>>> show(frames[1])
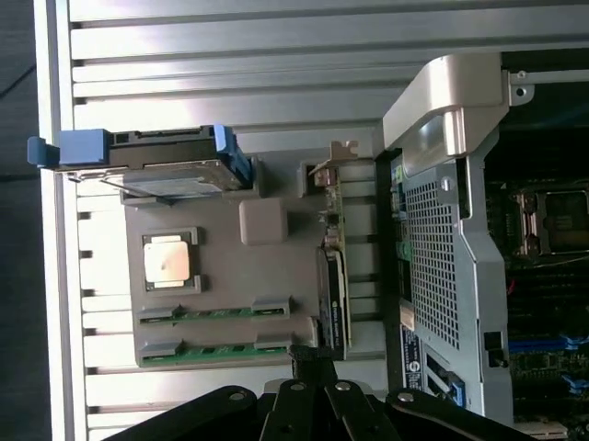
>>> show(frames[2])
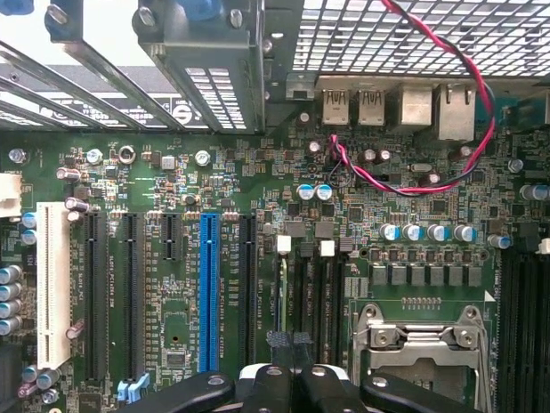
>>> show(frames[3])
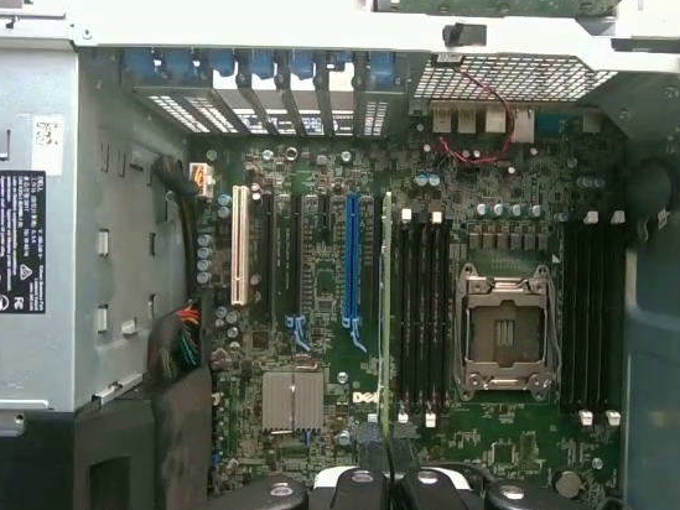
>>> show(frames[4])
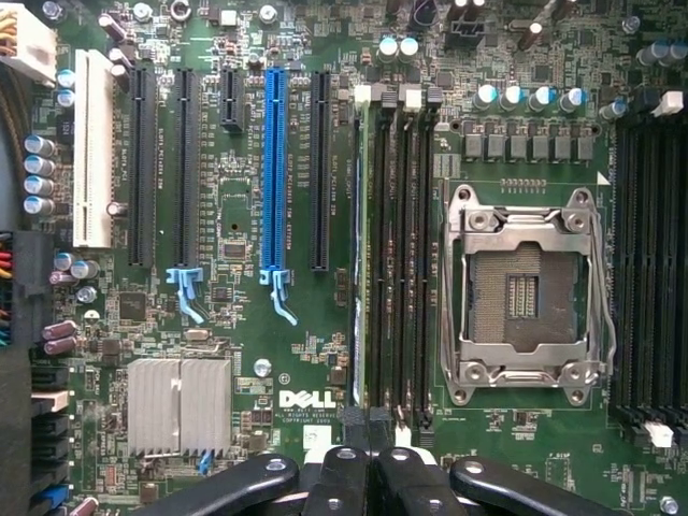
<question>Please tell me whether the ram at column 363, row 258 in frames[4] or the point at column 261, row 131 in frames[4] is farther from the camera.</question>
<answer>The point at column 261, row 131 in frames[4].</answer>
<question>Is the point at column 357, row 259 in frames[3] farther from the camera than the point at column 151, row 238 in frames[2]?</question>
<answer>Yes.</answer>
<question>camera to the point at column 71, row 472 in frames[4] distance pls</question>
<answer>Approximately 20.0cm.</answer>
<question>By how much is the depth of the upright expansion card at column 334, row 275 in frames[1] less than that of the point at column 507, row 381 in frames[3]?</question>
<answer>7.0cm.</answer>
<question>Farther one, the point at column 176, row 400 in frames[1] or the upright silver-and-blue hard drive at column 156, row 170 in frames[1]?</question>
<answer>The point at column 176, row 400 in frames[1].</answer>
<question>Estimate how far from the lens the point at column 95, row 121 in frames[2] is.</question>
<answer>Approximately 17.7cm.</answer>
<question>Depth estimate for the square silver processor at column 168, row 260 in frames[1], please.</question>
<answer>Approximately 34.8cm.</answer>
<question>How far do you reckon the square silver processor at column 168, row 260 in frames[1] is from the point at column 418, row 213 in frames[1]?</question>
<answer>Approximately 23.2cm.</answer>
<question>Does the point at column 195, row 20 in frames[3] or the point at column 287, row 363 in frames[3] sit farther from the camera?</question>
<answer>The point at column 287, row 363 in frames[3].</answer>
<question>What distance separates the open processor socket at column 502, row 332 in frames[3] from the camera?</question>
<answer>Approximately 36.0cm.</answer>
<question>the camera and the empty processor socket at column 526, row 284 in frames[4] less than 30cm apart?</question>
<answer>Yes.</answer>
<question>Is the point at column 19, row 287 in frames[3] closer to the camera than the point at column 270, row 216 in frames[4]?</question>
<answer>No.</answer>
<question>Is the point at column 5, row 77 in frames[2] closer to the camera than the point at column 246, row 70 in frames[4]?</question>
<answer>Yes.</answer>
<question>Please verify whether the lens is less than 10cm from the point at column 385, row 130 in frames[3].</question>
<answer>No.</answer>
